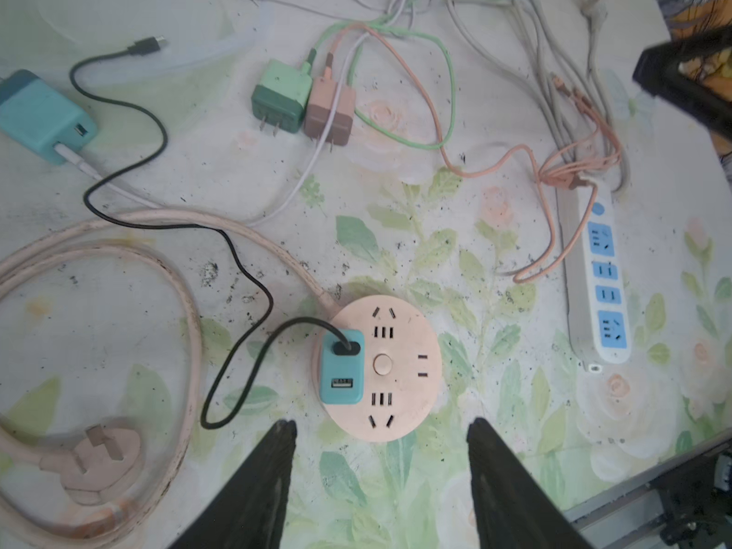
Does the gripper move toward the teal charger block seen at [25, 107] when it travels right?
[1] No
[2] Yes
1

If the robot picked up the teal charger block seen at [25, 107], would it need to carry it left or right to reach the green charger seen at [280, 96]?
[1] left
[2] right
2

For the gripper to move toward the teal charger block seen at [25, 107], is the correct image-space direction up or down?
[1] up
[2] down
1

Picture the gripper moving 400mm forward the way it points: would its fingertips end up short of the green charger?
[1] No
[2] Yes
1

do the fingertips overshoot the teal charger block seen at [25, 107] when the gripper goes 90mm forward?
[1] No
[2] Yes
1

